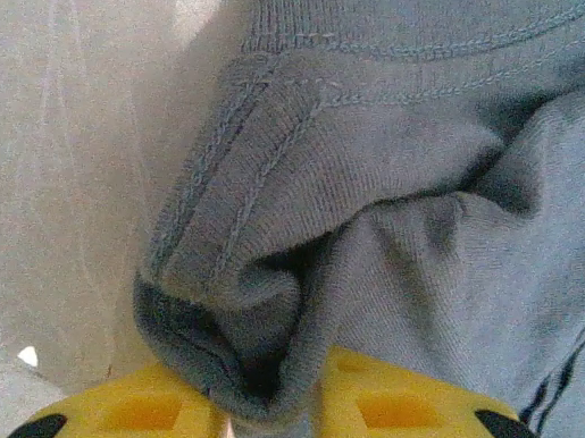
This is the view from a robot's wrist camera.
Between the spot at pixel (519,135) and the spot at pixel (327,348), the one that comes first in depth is the spot at pixel (327,348).
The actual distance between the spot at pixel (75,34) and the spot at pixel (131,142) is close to 1.7 centimeters.
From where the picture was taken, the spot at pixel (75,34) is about 5.9 centimeters away.
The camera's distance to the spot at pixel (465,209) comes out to 10.5 centimeters.
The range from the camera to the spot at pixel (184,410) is 6.6 centimeters.
